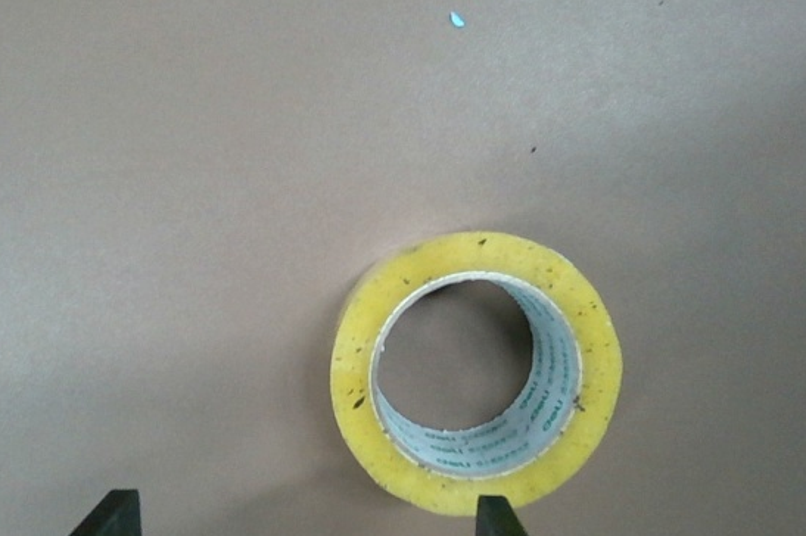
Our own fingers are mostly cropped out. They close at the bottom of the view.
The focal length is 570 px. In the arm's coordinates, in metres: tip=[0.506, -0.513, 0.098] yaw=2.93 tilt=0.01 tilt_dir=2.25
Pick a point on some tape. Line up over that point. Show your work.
Tape: at (522, 454)
Going straight down, the gripper lands at: (321, 421)
Gap right in the picture ≈ 0.081 m
Gap up in the picture ≈ -0.003 m
Picture right, in the arm's axes = (cos(yaw), sin(yaw)) = (cos(2.93), sin(2.93)) = (-0.978, 0.210)
Picture up, in the arm's axes = (-sin(yaw), cos(yaw)) = (-0.210, -0.978)
Move = gap right · picture right + gap up · picture up = 0.081 · (-0.978, 0.210) + (-0.003) · (-0.210, -0.978) = (-0.079, 0.020) m
Goal = tip + move = (0.506, -0.513) + (-0.079, 0.020) = (0.427, -0.493) m
Distance to move = √((-0.079)² + 0.020²) = 0.081 m
Lined up to begin with (within 0.02 m)? 0.081 ≥ 0.02, so no
